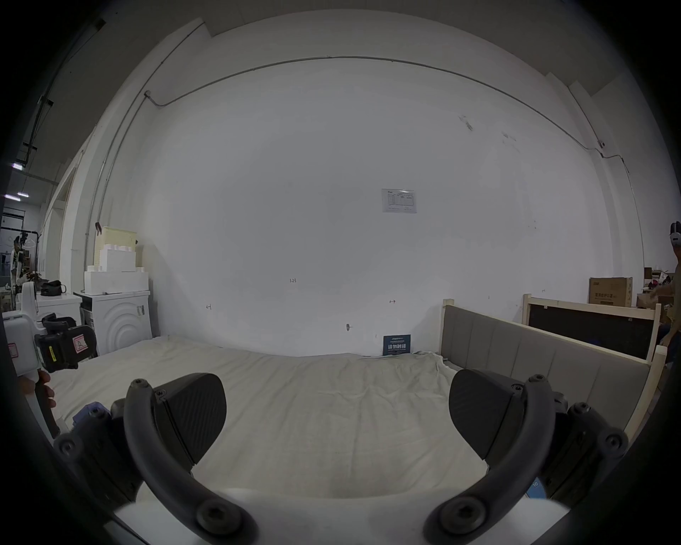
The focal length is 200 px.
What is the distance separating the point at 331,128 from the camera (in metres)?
1.226

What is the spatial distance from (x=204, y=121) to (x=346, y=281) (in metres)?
1.991

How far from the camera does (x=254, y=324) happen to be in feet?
3.995

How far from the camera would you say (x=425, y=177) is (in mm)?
1211

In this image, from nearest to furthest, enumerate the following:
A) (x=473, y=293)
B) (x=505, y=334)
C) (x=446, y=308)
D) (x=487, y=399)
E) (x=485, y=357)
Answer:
(x=487, y=399), (x=505, y=334), (x=485, y=357), (x=446, y=308), (x=473, y=293)

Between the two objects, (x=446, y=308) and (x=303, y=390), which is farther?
(x=446, y=308)

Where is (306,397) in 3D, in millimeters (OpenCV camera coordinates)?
(-137, 494, 699)

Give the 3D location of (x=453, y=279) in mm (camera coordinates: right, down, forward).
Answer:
(741, 41, 1200)

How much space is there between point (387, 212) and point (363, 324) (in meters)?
0.718

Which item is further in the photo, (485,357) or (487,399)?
(485,357)

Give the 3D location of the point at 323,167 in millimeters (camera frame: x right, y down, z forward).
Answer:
(-119, -705, 1225)

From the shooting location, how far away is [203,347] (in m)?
1.083

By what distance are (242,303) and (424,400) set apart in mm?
1177

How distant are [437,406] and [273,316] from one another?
1029mm

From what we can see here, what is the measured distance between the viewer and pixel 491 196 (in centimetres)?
119.6

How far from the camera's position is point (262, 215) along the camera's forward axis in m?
1.230

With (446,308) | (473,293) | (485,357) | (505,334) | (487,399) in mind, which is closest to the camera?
(487,399)

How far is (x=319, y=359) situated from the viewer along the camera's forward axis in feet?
3.638

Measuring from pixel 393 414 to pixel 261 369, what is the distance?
0.685 m

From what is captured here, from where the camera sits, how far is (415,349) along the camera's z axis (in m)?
1.196

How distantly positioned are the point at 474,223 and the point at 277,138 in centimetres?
155.0

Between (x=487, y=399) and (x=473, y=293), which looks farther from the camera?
(x=473, y=293)

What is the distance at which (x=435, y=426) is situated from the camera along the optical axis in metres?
0.469
